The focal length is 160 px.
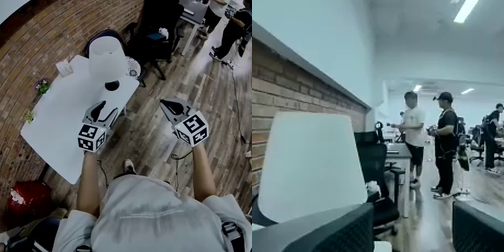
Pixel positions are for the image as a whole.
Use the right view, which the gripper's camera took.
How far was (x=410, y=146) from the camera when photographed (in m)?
2.853

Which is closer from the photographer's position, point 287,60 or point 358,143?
point 287,60

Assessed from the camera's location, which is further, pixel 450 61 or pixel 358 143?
pixel 450 61

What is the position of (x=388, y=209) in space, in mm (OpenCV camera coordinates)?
(62, 611, 1133)

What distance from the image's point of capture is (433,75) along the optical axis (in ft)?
10.387

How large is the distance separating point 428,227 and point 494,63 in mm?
3461

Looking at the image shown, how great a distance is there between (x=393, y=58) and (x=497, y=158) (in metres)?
3.830

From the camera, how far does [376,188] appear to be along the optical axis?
1.438 m

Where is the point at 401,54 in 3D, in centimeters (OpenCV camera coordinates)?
(45.5, -148.8, 322.7)

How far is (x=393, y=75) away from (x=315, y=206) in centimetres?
329.2

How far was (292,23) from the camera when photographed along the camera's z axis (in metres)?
0.661

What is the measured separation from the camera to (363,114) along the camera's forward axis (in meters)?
3.185

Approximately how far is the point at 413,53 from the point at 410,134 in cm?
169.5

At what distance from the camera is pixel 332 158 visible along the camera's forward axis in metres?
0.282

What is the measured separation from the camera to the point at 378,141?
1807mm

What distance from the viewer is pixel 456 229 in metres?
0.076

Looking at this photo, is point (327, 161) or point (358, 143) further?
point (358, 143)
